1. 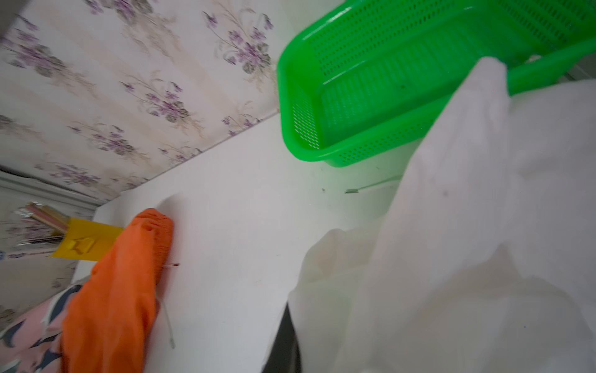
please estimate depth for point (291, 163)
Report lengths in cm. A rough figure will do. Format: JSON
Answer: {"answer_cm": 40}
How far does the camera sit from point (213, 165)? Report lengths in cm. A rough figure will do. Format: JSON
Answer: {"answer_cm": 51}
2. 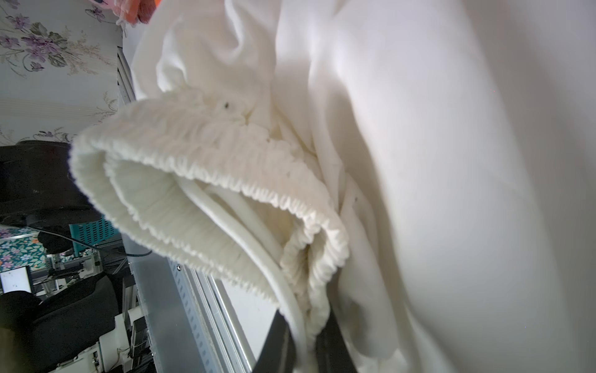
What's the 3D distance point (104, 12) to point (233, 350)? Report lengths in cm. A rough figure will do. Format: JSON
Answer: {"answer_cm": 63}
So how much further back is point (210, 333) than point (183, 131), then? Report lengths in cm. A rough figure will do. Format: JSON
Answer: {"answer_cm": 19}
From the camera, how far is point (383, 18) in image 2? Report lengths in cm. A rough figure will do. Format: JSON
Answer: {"answer_cm": 6}
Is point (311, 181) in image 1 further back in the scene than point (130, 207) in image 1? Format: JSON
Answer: {"answer": false}
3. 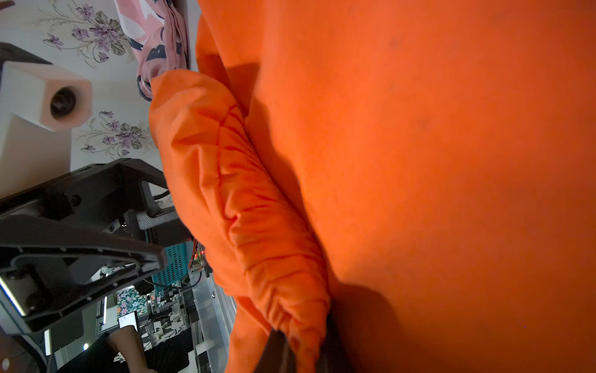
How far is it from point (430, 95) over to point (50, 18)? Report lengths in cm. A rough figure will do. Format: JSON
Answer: {"answer_cm": 67}
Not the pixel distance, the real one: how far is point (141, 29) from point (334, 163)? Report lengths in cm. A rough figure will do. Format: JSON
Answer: {"answer_cm": 40}
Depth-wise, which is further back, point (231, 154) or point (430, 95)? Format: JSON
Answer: {"answer": "point (231, 154)"}
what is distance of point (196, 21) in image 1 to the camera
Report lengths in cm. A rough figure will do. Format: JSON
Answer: {"answer_cm": 35}
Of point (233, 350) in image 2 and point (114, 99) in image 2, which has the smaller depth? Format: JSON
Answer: {"answer": "point (233, 350) in image 2"}
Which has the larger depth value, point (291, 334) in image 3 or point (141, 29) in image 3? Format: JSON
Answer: {"answer": "point (141, 29) in image 3"}
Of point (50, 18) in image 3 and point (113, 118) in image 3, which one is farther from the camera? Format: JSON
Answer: {"answer": "point (113, 118) in image 3"}
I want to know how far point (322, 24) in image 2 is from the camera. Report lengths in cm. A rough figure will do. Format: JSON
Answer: {"answer_cm": 7}
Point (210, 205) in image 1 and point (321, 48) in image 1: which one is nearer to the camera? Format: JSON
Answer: {"answer": "point (321, 48) in image 1"}
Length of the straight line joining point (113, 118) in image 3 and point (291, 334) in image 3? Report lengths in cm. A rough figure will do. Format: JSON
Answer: {"answer_cm": 66}
